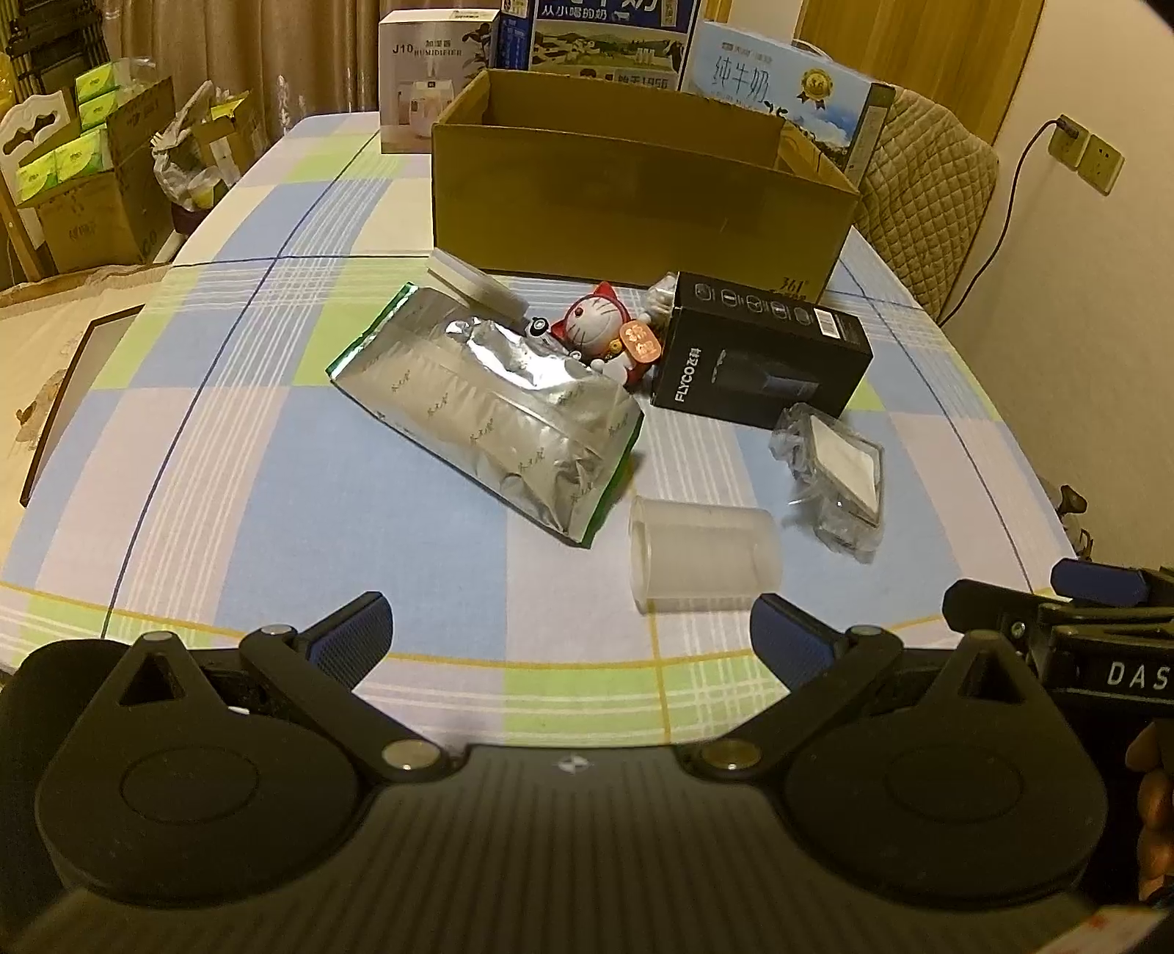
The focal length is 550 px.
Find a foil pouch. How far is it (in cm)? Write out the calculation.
Position in the image: (487, 404)
Opposite edges: (451, 465), (538, 335)
Span in the image = √((538 - 451)² + (465 - 335)²) = 156 px
Actual span ≈ 8.4 cm
Distance = focal length · actual span / span in the image = 550 · 8.4 / 156 = 29.6 cm
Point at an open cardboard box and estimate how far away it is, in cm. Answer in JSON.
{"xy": [638, 197], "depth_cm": 36.9}
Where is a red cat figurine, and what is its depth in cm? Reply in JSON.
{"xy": [599, 326], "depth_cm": 33.9}
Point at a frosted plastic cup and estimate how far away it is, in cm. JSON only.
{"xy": [700, 561], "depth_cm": 25.6}
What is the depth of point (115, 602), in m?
0.21
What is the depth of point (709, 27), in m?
0.58
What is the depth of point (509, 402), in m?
0.28
